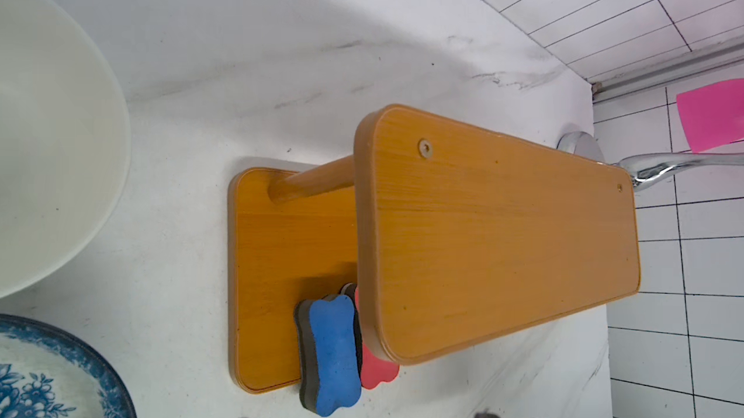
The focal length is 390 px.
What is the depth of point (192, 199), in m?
0.243
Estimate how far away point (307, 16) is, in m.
0.315
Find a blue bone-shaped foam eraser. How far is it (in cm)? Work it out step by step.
Location: (326, 337)
Opposite edges: (300, 357), (356, 354)
Size in the image = sqrt((356 - 300)^2 + (357 - 354)^2) = 56 px
True size ≈ 3.8 cm
Distance = focal length * true size / size in the image = 390 * 3.8 / 56 = 26.5 cm
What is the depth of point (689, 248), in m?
0.619
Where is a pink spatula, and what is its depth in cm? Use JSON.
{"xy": [728, 108], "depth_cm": 51.6}
